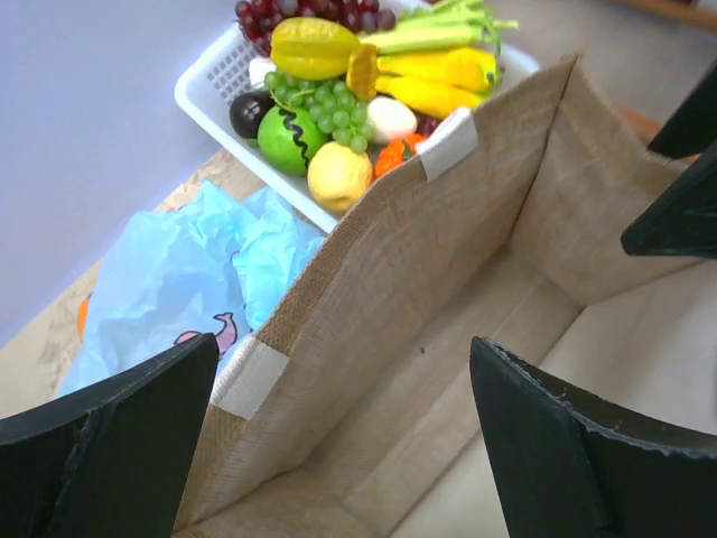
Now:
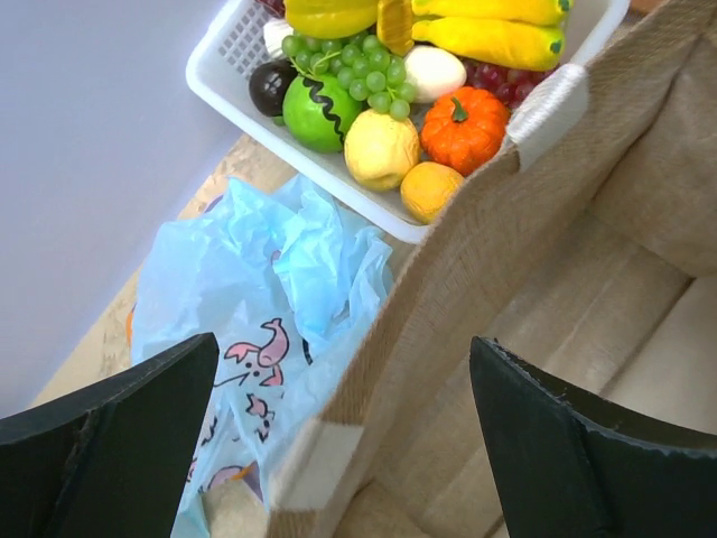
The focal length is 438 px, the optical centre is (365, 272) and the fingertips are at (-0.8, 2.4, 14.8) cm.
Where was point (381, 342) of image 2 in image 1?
[309, 289]
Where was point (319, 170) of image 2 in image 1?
[284, 185]
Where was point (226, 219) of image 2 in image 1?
[196, 216]
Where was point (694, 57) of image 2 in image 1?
[556, 121]
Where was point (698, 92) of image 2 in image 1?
[561, 146]
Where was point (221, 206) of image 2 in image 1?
[191, 206]
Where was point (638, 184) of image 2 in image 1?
[533, 218]
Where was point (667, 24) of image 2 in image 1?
[530, 92]
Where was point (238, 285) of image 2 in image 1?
[198, 275]
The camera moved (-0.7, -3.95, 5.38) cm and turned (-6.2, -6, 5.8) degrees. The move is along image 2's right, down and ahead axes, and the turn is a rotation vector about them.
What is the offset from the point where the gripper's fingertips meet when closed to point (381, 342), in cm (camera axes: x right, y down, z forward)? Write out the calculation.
Same point in image 1: (309, 289)
Lens distortion: small
With the camera's turn undone = (309, 289) rotated by (6.2, 6, -5.8) degrees = (355, 245)
Shift in y = 245 − 342 = -97 px
Pixels from centre = 245 − 272 = -27 px
Depth = (focal length × move down − pixels from centre × move ahead) ÷ shift = (438 × (-3.95) − (-27) × 5.38) ÷ (-97) = (-1730.1 − (-145.26)) ÷ (-97) = -1584.84 ÷ (-97) = 16.3 cm
Right of the camera = (x − centre x) × depth ÷ focal length = (381 − 365) × 16.3 ÷ 438 = 0.6 cm
Down from the camera = (y − centre y) × depth ÷ focal length = (342 − 272) × 16.3 ÷ 438 = 2.6 cm
From the fingertips = (right, down, depth) − fingertips = (0.6, 2.6, 16.3) − (-0.8, 2.4, 14.8) = (1.4, 0.2, 1.5) cm
Between the fingers? maybe
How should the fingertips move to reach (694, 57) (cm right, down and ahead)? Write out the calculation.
Same point in image 1: (556, 121)
Lens distortion: small
With the camera's turn undone = (556, 121) rotated by (6.2, 6, -5.8) degrees = (604, 32)
Shift in x = 604 − 694 = -90 px
Pixels from centre = 604 − 365 = 239 px
Depth = (focal length × move right − pixels from centre × move ahead) ÷ shift = (438 × (-0.7) − 239 × 5.38) ÷ (-90) = (-306.6 − 1285.82) ÷ (-90) = -1592.42 ÷ (-90) = 17.7 cm
Right of the camera = (x − centre x) × depth ÷ focal length = (694 − 365) × 17.7 ÷ 438 = 13.3 cm
Down from the camera = (y − centre y) × depth ÷ focal length = (57 − 272) × 17.7 ÷ 438 = -8.7 cm
From the fingertips = (right, down, depth) − fingertips = (13.3, -8.7, 17.7) − (-0.8, 2.4, 14.8) = (14.1, -11.1, 2.9) cm
Between the fingers? no
